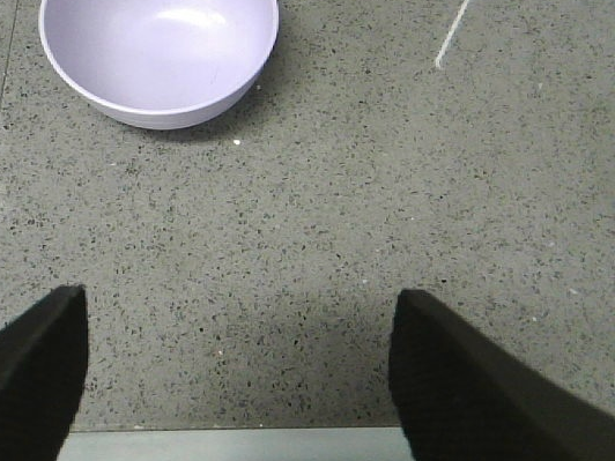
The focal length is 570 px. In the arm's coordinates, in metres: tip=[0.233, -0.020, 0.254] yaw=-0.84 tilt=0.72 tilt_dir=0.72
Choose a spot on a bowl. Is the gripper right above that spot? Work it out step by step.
Bowl: at (158, 16)
Where the gripper would land: (231, 367)
Gap right in the picture ≈ -0.052 m
Gap up in the picture ≈ 0.217 m
Picture right, in the arm's axes = (cos(yaw), sin(yaw)) = (cos(-0.84), sin(-0.84)) = (0.667, -0.745)
Picture up, in the arm's axes = (-sin(yaw), cos(yaw)) = (0.745, 0.667)
Move = gap right * picture right + gap up * picture up = -0.052 * (0.667, -0.745) + 0.217 * (0.745, 0.667) = (0.127, 0.183) m
New position = tip + move = (0.233, -0.020) + (0.127, 0.183) = (0.360, 0.163) m
Distance to move = sqrt(0.127^2 + 0.183^2) = 0.223 m
Lined up (within 0.02 m)? 0.223 >= 0.02, so no
